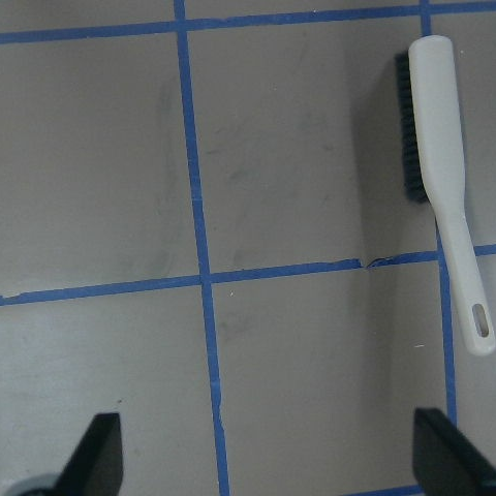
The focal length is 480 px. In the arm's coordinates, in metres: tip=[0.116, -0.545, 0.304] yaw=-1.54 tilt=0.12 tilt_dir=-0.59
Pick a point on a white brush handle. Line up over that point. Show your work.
White brush handle: at (430, 54)
Going straight down, the gripper lands at: (222, 308)
Error right in the picture ≈ 0.186 m
Error up in the picture ≈ 0.227 m
Picture right, in the arm's axes = (cos(yaw), sin(yaw)) = (cos(-1.54), sin(-1.54)) = (0.031, -1.000)
Picture up, in the arm's axes = (-sin(yaw), cos(yaw)) = (1.000, 0.031)
Move = error right · picture right + error up · picture up = 0.186 · (0.031, -1.000) + 0.227 · (1.000, 0.031) = (0.233, -0.179) m
Target = tip + move = (0.116, -0.545) + (0.233, -0.179) = (0.349, -0.724) m
Length of the move = √(0.233² + (-0.179)²) = 0.294 m
Lined up to begin with (within 0.02 m)? 0.294 ≥ 0.02, so no
